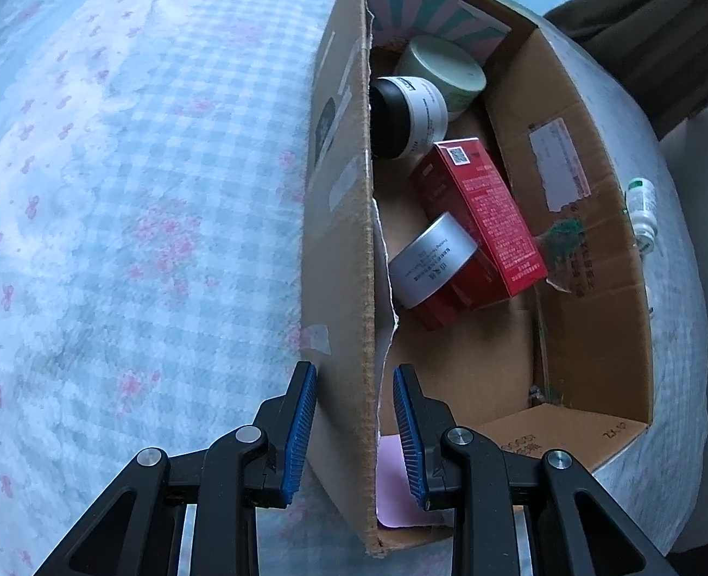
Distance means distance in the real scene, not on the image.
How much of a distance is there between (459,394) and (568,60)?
635mm

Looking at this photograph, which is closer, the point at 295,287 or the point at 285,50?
the point at 295,287

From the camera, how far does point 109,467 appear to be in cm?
11.9

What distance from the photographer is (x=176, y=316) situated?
153 millimetres

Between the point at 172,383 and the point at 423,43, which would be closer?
the point at 172,383

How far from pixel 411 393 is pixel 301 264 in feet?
0.35

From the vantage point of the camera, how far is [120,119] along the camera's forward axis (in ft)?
0.55

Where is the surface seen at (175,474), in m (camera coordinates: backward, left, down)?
(-0.062, 0.043, 0.044)

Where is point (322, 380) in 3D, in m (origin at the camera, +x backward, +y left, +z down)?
(-0.123, 0.012, 0.035)

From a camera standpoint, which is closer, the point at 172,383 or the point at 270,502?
the point at 270,502

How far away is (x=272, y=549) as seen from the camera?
0.14 m

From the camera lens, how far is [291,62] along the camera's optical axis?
220 mm

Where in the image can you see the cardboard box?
(341, 282)

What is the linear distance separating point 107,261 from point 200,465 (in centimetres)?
14.1

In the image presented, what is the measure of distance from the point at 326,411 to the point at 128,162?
0.617 feet

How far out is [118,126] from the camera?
0.17 metres

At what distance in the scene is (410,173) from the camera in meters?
0.21

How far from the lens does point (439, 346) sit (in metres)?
0.19
